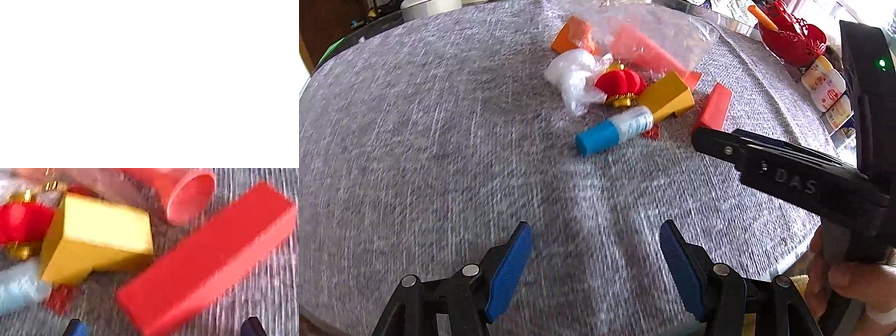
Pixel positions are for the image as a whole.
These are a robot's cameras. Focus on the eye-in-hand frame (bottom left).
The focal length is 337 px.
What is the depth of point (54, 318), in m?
0.148
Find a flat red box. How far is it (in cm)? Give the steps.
Pixel: (206, 262)
Edges: (190, 233), (232, 287)
Size in the image = √((232 − 190)² + (287 − 233)²) = 68 px
Physical size ≈ 2.7 cm
Depth = focal length × physical size / size in the image = 337 × 2.7 / 68 = 13.4 cm
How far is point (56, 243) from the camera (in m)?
0.128
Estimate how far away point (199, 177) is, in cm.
14.6
